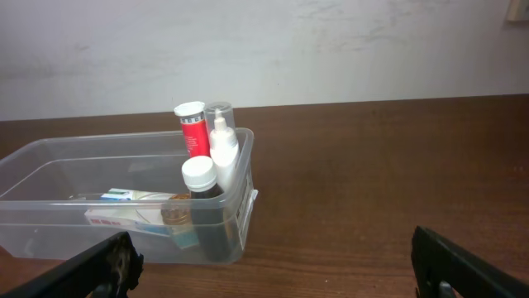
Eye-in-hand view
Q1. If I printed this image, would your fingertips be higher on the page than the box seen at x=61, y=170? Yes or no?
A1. no

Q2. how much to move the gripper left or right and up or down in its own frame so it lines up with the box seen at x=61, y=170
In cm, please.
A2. 30.7 to the left / 12.8 down

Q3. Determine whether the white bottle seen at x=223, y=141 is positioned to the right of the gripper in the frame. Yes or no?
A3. no

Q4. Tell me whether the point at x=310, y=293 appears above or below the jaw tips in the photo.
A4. below

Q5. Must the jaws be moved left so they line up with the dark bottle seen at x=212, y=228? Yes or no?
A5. yes

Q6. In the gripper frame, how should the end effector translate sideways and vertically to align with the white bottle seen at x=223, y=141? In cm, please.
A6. 4.3 to the left / 4.4 down

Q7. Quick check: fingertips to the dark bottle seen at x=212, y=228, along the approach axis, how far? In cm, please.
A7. 13.3

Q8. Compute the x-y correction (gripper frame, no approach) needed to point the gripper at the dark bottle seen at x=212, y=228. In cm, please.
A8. 5.0 to the left / 10.9 down

